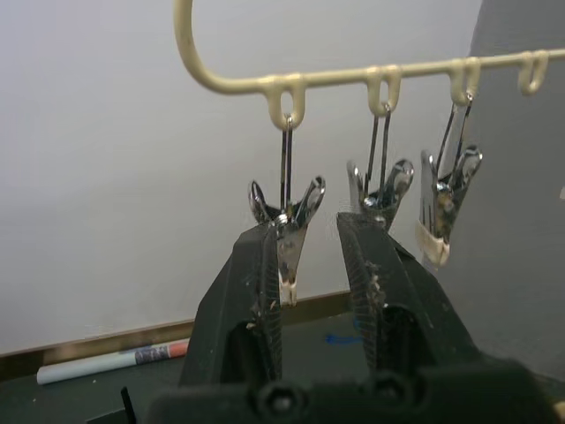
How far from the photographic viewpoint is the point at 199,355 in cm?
6.2

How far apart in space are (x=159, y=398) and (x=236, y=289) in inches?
0.97

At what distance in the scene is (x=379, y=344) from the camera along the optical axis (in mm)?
67

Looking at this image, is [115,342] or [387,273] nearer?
[387,273]

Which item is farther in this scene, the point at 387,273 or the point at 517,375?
the point at 387,273

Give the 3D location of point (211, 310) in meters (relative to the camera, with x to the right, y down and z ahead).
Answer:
(-0.015, 0.020, 0.070)

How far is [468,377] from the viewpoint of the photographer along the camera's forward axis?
0.049 m

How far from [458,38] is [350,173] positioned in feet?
2.404

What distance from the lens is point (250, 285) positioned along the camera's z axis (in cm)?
7.3

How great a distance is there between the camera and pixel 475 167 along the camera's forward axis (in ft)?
0.419

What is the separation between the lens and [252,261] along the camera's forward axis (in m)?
0.080

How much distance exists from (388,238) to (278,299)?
29 millimetres

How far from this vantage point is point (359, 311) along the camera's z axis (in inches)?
2.95

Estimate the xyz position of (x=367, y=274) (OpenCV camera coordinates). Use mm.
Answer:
(17, 13, 73)

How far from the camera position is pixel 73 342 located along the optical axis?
75.4 centimetres

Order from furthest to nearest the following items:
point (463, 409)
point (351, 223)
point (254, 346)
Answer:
point (351, 223)
point (254, 346)
point (463, 409)

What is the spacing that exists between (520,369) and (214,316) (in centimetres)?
5.1
